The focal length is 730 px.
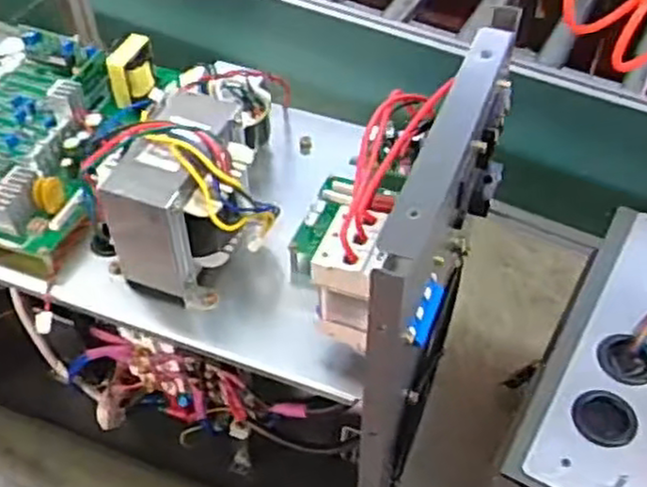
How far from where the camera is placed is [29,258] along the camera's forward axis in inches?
22.28

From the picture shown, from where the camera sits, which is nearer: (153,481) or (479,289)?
(153,481)

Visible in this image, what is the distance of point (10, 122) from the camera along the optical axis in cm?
65.8

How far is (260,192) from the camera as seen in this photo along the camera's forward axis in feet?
2.259

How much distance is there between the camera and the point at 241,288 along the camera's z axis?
60.3 cm

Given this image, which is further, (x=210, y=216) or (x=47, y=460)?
(x=47, y=460)

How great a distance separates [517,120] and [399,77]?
59.5 cm

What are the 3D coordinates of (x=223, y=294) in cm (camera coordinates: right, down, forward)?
(-8.1, 4.2, 59.4)

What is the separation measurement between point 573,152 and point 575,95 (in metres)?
0.185

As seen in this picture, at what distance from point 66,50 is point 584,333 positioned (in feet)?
1.688

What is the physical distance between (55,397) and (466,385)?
1.511 feet

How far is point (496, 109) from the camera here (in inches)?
21.62

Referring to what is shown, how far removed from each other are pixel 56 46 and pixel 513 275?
0.610m

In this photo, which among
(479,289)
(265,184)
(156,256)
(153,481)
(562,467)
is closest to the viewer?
(562,467)

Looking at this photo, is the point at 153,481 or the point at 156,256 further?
the point at 153,481

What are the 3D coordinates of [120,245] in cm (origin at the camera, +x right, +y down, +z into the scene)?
(-14.6, 0.2, 52.7)

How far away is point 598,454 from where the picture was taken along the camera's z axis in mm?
479

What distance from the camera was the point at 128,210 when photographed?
0.493 metres

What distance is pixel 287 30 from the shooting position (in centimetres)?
138.3

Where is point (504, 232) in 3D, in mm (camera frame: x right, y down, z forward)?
(248, -14, 1013)

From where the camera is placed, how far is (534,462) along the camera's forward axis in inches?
18.35

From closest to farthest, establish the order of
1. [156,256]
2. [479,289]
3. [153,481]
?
[156,256] → [153,481] → [479,289]

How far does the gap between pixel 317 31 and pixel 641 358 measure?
3.179ft
